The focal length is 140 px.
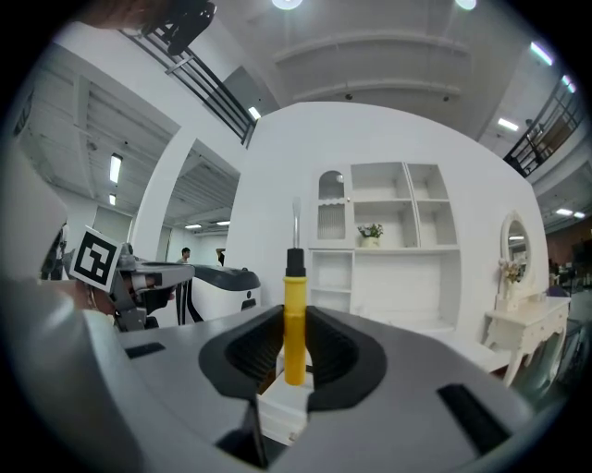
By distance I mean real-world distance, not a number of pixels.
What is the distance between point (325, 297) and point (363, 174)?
3.374ft

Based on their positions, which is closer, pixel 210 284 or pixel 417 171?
pixel 210 284

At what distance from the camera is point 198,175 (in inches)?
83.20

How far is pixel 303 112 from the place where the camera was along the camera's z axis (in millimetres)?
1673

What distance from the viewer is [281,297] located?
1158mm

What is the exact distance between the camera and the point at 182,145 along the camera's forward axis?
99.4 centimetres

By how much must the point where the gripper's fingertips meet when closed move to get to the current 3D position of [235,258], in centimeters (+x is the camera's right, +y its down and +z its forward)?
(-69.2, 18.0, 135.1)

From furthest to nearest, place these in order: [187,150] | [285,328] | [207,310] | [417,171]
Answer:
[187,150] > [417,171] > [207,310] > [285,328]

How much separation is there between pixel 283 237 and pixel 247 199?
29.00 inches

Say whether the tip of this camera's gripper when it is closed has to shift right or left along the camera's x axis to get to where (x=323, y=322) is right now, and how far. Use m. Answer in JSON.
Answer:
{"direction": "right", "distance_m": 0.023}

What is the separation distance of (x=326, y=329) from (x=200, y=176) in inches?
118.48

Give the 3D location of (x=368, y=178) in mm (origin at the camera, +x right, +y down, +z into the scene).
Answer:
(588, -492, 1042)

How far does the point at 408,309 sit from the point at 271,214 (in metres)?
1.44

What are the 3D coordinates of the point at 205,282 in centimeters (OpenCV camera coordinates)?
(-55.2, 26.8, 71.9)

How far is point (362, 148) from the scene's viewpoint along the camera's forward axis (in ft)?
3.90

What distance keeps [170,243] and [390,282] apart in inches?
282.38

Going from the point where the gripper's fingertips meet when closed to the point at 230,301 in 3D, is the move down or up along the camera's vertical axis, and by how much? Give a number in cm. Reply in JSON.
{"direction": "down", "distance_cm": 32.9}

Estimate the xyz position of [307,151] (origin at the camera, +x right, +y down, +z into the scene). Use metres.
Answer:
(0.104, -0.978, 1.423)

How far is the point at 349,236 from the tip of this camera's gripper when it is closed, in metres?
0.78

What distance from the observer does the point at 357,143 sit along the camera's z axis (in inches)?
48.00

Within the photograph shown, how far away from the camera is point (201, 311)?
66.0 cm

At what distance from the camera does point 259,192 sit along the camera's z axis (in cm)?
153.5

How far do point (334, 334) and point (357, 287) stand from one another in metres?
1.03

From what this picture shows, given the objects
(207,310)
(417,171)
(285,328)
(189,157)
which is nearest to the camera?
(285,328)

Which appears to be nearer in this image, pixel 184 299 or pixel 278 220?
pixel 184 299

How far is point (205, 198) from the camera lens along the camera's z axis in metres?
2.88

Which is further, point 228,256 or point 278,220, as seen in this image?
point 228,256
